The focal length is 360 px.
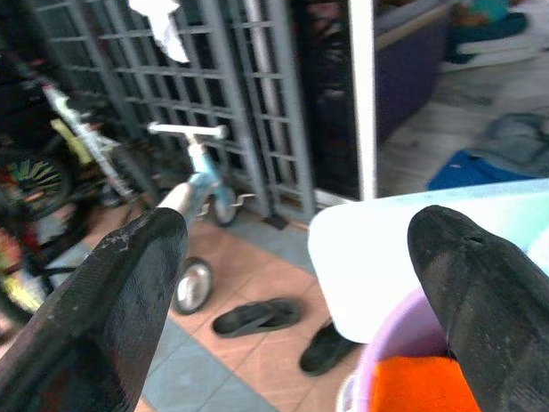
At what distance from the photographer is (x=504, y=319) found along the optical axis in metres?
0.065

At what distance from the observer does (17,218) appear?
3.946ft

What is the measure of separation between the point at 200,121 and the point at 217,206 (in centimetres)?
32.7

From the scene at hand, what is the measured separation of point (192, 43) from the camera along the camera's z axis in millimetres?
1133

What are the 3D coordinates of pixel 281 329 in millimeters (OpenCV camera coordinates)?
(20, 342, 995)

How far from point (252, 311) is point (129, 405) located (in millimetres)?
983

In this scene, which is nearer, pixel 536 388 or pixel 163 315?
pixel 536 388

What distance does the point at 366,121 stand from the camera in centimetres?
105.1

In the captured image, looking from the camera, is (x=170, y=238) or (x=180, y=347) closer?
(x=170, y=238)

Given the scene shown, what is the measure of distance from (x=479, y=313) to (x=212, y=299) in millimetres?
1109

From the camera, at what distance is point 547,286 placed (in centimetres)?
6.3

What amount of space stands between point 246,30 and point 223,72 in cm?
13.6

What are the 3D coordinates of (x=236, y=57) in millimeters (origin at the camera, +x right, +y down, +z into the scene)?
(-112, -434, 1052)

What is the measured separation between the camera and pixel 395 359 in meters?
0.303

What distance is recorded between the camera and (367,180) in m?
1.161

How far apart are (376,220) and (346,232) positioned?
0.109 feet

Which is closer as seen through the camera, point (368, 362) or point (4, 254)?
point (368, 362)

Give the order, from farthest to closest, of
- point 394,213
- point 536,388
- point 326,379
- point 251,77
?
1. point 251,77
2. point 326,379
3. point 394,213
4. point 536,388

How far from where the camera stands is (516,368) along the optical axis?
62 millimetres

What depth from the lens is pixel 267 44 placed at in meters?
0.999

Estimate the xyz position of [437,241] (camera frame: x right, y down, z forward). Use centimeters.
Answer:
(4.0, 0.9, 8.7)

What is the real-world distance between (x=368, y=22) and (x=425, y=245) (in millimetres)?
957

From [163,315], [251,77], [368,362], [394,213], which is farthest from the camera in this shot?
[251,77]
